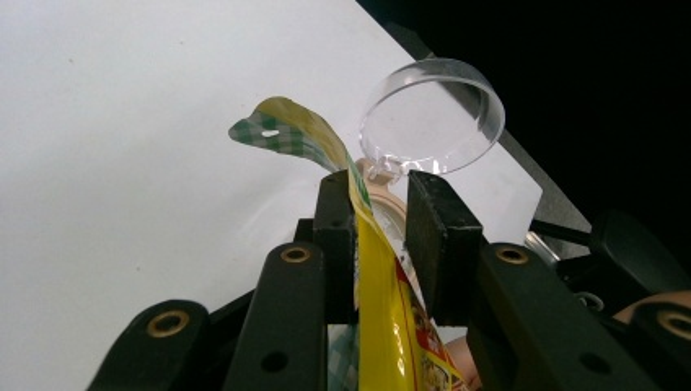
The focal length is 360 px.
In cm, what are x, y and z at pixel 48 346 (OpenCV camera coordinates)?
(-17.5, 8.8, 20.6)

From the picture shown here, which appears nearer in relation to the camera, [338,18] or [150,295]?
[150,295]

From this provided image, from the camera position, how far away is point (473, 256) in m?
0.079

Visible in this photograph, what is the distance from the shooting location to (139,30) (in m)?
0.297

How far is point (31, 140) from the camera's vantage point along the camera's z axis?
0.777 ft

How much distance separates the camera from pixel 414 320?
84 mm

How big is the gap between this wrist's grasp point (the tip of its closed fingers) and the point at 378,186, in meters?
0.128

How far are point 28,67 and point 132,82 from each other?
0.064 m

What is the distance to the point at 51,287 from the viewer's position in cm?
21.6

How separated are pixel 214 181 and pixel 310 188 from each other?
8.2 centimetres

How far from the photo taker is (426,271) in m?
0.089

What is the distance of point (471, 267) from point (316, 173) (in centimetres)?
25.5

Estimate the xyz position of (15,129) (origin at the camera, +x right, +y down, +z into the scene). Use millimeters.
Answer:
(-221, -44, 235)

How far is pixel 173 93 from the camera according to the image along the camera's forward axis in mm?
292

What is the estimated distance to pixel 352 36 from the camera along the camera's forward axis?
0.409 meters

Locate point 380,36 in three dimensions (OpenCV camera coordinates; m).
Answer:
(0.043, -0.195, 0.431)

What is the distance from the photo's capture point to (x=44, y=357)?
20.4cm

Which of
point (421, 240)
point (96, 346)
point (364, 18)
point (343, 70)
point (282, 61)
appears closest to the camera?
point (421, 240)

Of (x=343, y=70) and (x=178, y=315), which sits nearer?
(x=178, y=315)

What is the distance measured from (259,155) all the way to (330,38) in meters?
0.174

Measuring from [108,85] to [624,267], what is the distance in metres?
0.517

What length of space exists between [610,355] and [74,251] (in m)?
0.277

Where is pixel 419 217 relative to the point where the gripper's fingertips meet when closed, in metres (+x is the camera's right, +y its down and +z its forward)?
(0.010, 0.004, -0.015)

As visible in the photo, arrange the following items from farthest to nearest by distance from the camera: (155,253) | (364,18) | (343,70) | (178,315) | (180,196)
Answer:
(364,18) → (343,70) → (180,196) → (155,253) → (178,315)

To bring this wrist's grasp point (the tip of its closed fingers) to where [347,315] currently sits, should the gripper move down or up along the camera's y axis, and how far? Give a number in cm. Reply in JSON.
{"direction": "down", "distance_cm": 2.6}

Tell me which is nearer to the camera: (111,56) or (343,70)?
(111,56)

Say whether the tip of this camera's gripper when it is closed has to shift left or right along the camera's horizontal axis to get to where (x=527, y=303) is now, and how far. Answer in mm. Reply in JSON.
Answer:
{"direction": "right", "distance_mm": 21}
